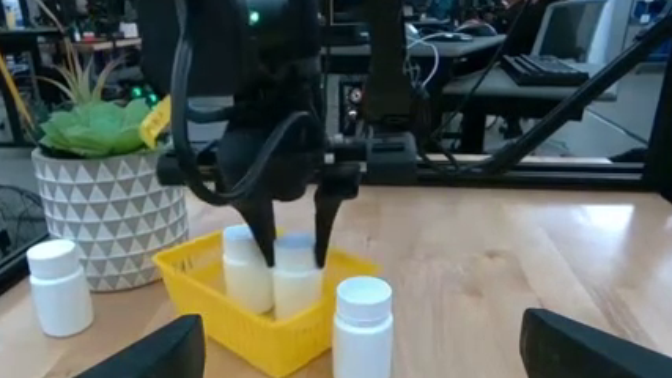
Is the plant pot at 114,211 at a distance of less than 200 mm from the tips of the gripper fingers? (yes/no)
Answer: no
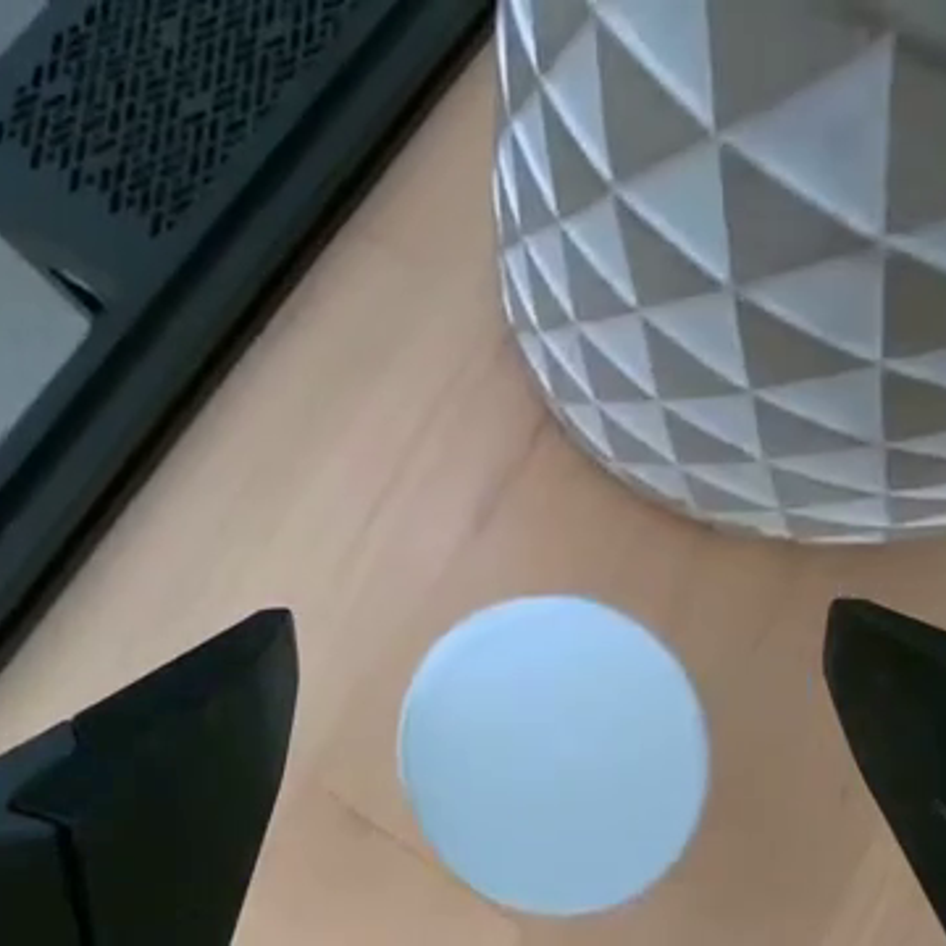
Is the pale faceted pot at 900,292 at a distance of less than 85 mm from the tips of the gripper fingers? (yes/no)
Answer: yes
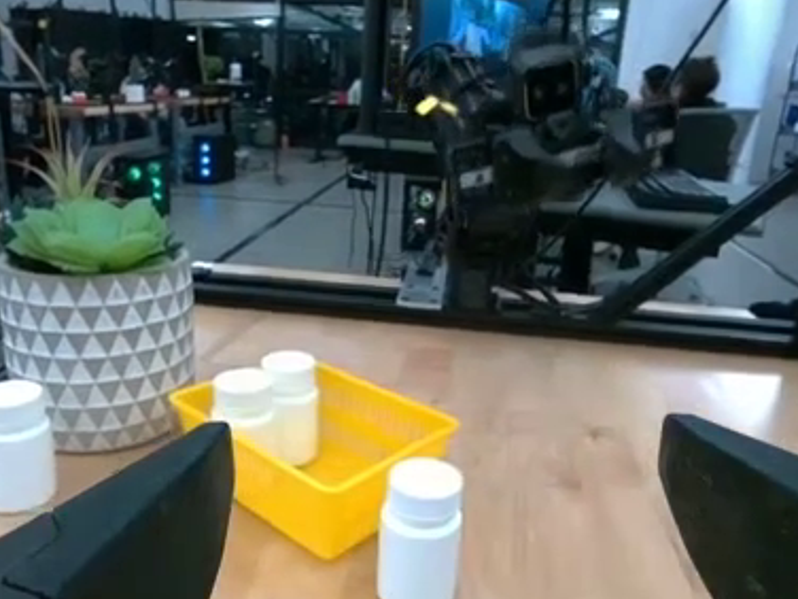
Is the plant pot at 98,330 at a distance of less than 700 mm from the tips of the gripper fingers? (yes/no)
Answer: yes
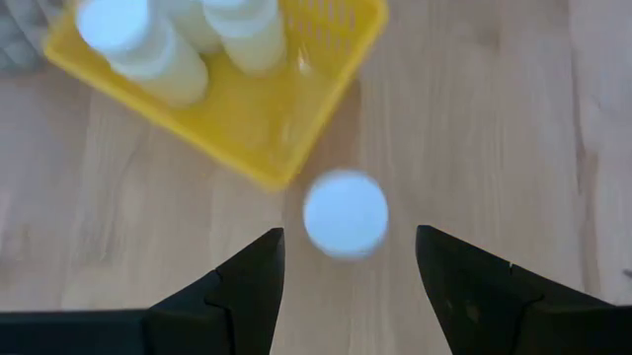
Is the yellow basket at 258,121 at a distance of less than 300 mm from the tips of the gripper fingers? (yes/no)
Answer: yes
